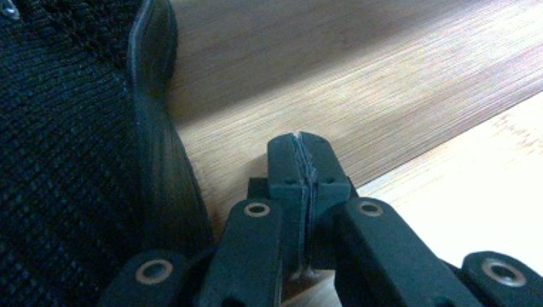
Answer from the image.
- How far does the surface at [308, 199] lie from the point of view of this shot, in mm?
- 76 mm
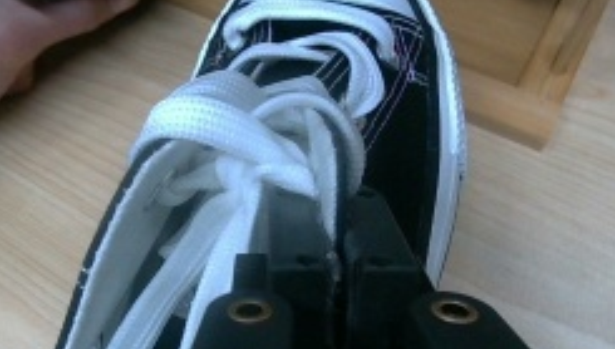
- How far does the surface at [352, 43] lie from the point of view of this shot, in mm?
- 151 mm
